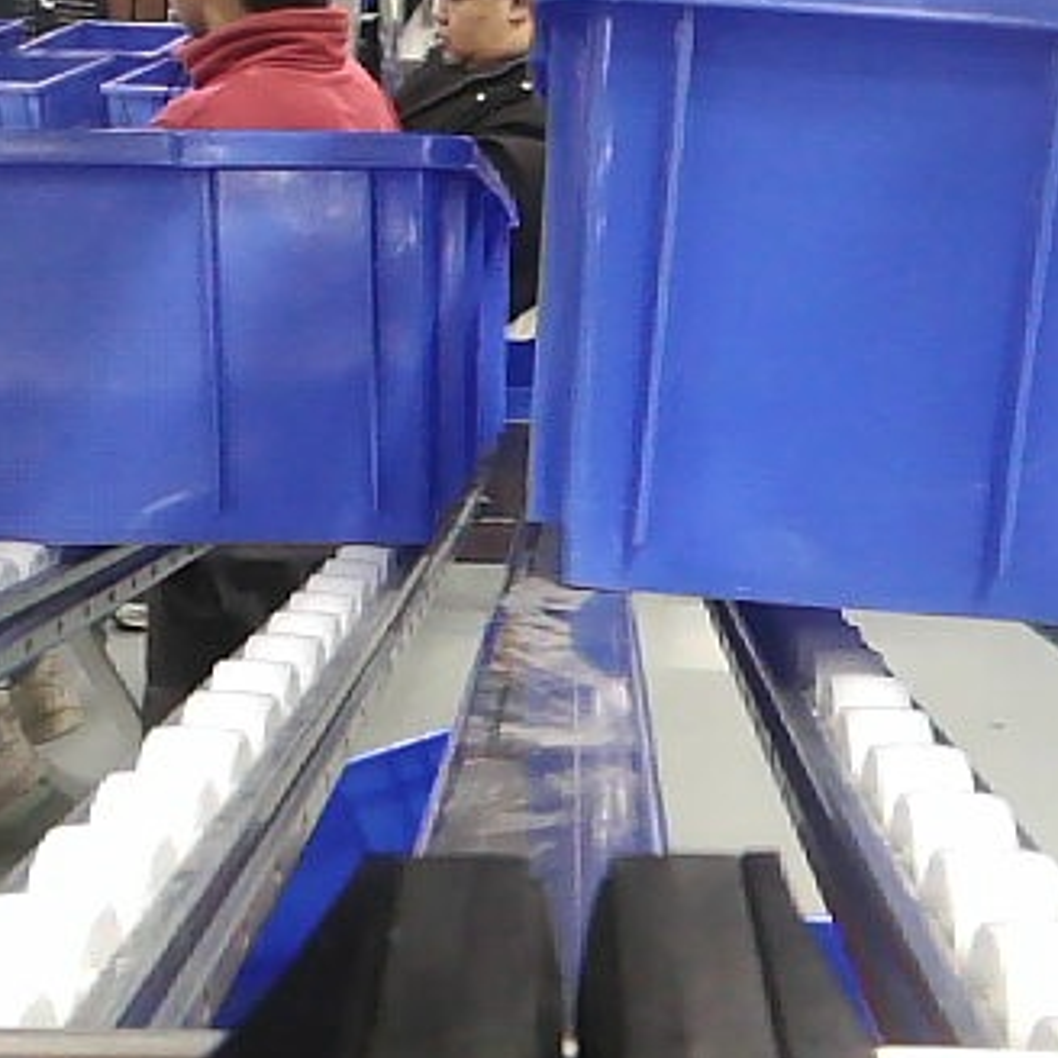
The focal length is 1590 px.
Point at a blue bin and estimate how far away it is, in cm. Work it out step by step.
Location: (69, 337)
Opposite edges: (62, 538), (64, 132)
Size in pixels = √((64 - 62)² + (538 - 132)²) = 406 px
Actual size ≈ 17.1 cm
Distance from the camera = focal length × actual size / size in pixels = 1590 × 17.1 / 406 = 67.0 cm
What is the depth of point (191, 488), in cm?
68.9
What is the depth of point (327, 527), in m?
0.690
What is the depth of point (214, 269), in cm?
66.0
